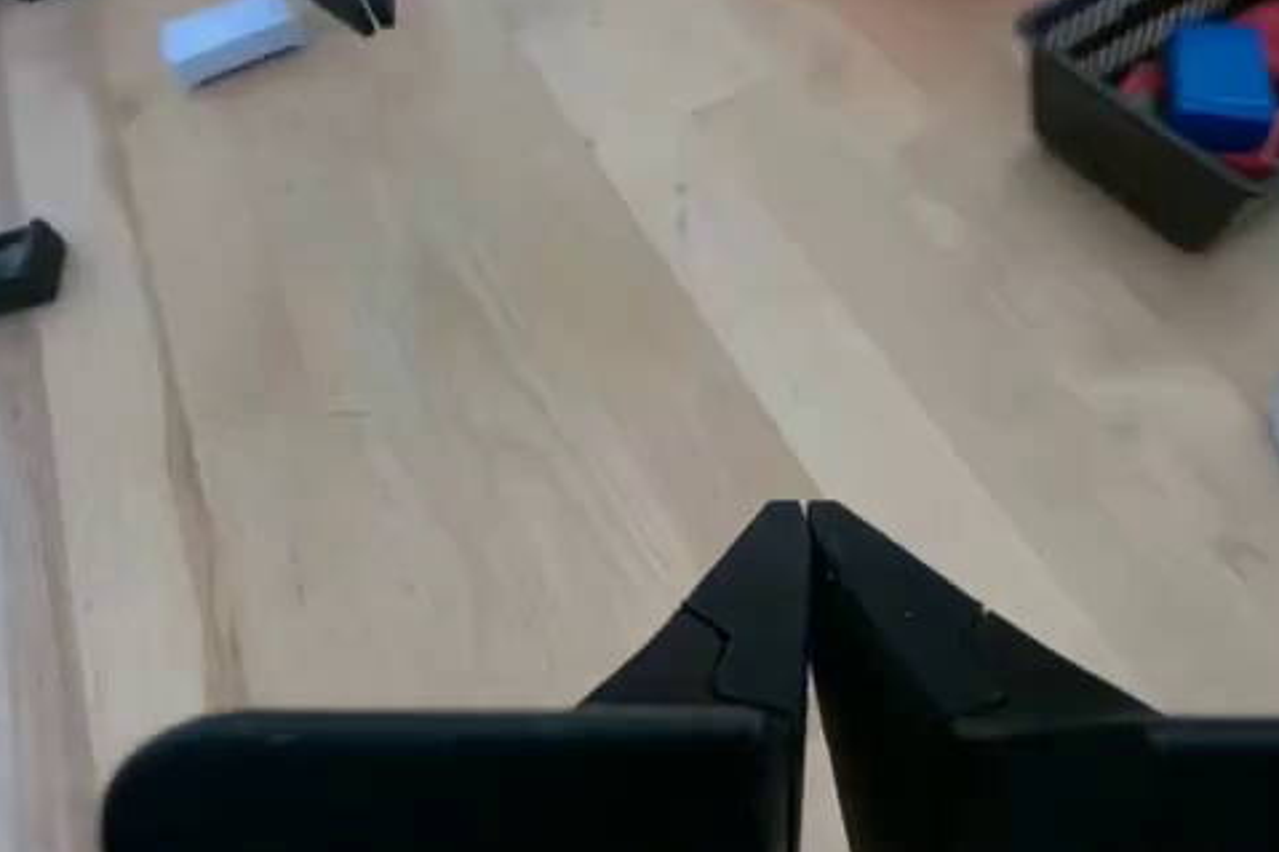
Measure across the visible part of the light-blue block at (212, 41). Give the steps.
Actual span ~ 6.5 cm
Edge pixels: (164, 60), (294, 11)
Span in pixels = sqrt((294 - 164)**2 + (60 - 11)**2) = 139 px
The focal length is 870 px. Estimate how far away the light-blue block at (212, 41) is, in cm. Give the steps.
Depth = focal length * actual span / span in pixels = 870 * 6.5 / 139 = 40.7 cm
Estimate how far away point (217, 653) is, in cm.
27.3
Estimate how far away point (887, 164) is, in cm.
36.1
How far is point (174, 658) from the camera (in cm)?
27.4
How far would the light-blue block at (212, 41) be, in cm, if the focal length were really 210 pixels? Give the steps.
Depth = focal length * actual span / span in pixels = 210 * 6.5 / 139 = 9.8 cm
